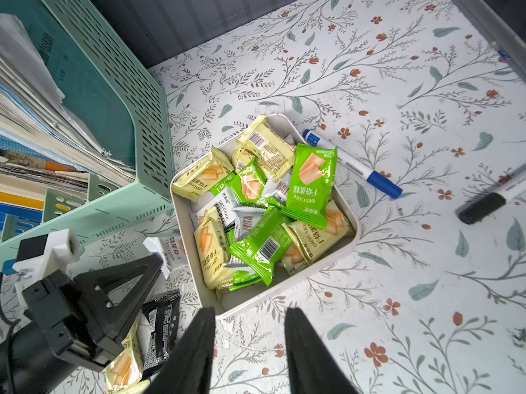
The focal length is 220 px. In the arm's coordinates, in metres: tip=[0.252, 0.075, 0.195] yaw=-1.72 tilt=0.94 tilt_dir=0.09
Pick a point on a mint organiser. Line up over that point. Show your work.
Mint organiser: pixel (110, 112)
Going straight down, the gripper lands at: (302, 309)
Error right in the image ≈ -0.213 m
Error up in the image ≈ 0.215 m
Image right, in the arm's axes = (cos(yaw), sin(yaw)) = (cos(-1.72), sin(-1.72)) = (-0.149, -0.989)
Image up, in the arm's axes = (-sin(yaw), cos(yaw)) = (0.989, -0.149)
Move = error right × image right + error up × image up = -0.213 × (-0.149, -0.989) + 0.215 × (0.989, -0.149) = (0.244, 0.179) m
Goal = tip + move = (0.252, 0.075) + (0.244, 0.179) = (0.496, 0.254) m
Distance to move = √(0.244² + 0.179²) = 0.303 m
Lined up to begin with (within 0.02 m)? 0.303 ≥ 0.02, so no
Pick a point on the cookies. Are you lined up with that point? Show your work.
Cookies: pixel (263, 211)
Going straight down, the gripper lands at: (302, 309)
Error right in the image ≈ -0.036 m
Error up in the image ≈ 0.105 m
Image right, in the arm's axes = (cos(yaw), sin(yaw)) = (cos(-1.72), sin(-1.72)) = (-0.149, -0.989)
Image up, in the arm's axes = (-sin(yaw), cos(yaw)) = (0.989, -0.149)
Move = error right × image right + error up × image up = -0.036 × (-0.149, -0.989) + 0.105 × (0.989, -0.149) = (0.109, 0.020) m
Goal = tip + move = (0.252, 0.075) + (0.109, 0.020) = (0.361, 0.095) m
Distance to move = √(0.109² + 0.020²) = 0.111 m
Lined up (within 0.02 m)? 0.111 ≥ 0.02, so no
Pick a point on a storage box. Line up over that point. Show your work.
Storage box: pixel (357, 228)
Going straight down, the gripper lands at: (302, 309)
Error right in the image ≈ 0.066 m
Error up in the image ≈ 0.069 m
Image right, in the arm's axes = (cos(yaw), sin(yaw)) = (cos(-1.72), sin(-1.72)) = (-0.149, -0.989)
Image up, in the arm's axes = (-sin(yaw), cos(yaw)) = (0.989, -0.149)
Move = error right × image right + error up × image up = 0.066 × (-0.149, -0.989) + 0.069 × (0.989, -0.149) = (0.058, -0.076) m
Goal = tip + move = (0.252, 0.075) + (0.058, -0.076) = (0.310, -0.001) m
Distance to move = √(0.058² + (-0.076)²) = 0.096 m
Lined up to begin with (within 0.02 m)? 0.096 ≥ 0.02, so no
